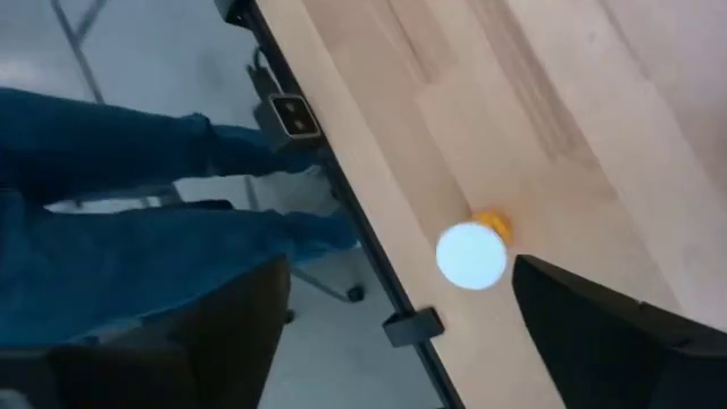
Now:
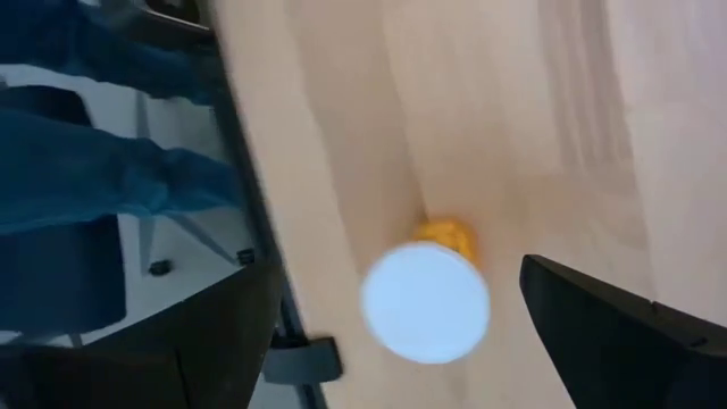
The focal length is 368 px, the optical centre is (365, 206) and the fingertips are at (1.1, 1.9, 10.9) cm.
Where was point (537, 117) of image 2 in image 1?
[522, 130]
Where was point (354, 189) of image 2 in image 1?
[423, 203]
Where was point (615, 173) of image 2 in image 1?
[580, 155]
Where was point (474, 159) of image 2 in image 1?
[492, 168]
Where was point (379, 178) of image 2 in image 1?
[437, 193]
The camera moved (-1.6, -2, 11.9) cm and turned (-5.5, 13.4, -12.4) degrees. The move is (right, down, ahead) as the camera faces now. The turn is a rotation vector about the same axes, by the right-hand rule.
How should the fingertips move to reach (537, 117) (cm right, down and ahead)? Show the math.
In image 1: (522, 130)
Lens distortion: small
Corrected for the turn = (522, 130) rotated by (5.5, -13.4, 12.4) degrees = (446, 124)
Shift in x = 446 - 537 = -91 px
Pixels from centre = 446 - 365 = 81 px
Depth = (focal length * move right - pixels from centre * move ahead) / shift = (368 * (-1.6) - 81 * 11.9) / (-91) = (-588.8 - 963.9) / (-91) = -1552.7 / (-91) = 17.1 cm
Right of the camera = (x - centre x) * depth / focal length = (537 - 365) * 17.1 / 368 = 8.0 cm
Down from the camera = (y - centre y) * depth / focal length = (117 - 206) * 17.1 / 368 = -4.1 cm
Offset = (right, down, depth) - fingertips = (8.0, -4.1, 17.1) - (1.1, 1.9, 10.9) = (6.9, -6.0, 6.2) cm
If I closed now, would that point be between the fingertips? no
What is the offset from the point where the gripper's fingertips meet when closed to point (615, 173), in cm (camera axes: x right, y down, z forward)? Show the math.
In image 1: (580, 155)
Lens distortion: small
Corrected for the turn = (580, 155) rotated by (5.5, -13.4, 12.4) degrees = (488, 160)
Shift in x = 488 - 615 = -127 px
Pixels from centre = 488 - 365 = 123 px
Depth = (focal length * move right - pixels from centre * move ahead) / shift = (368 * (-1.6) - 123 * 11.9) / (-127) = (-588.8 - 1463.7) / (-127) = -2052.5 / (-127) = 16.2 cm
Right of the camera: about 11.2 cm
Down from the camera: about -1.5 cm
Offset = (right, down, depth) - fingertips = (11.2, -1.5, 16.2) - (1.1, 1.9, 10.9) = (10.1, -3.4, 5.3) cm
If I closed now, would that point be between the fingertips? no
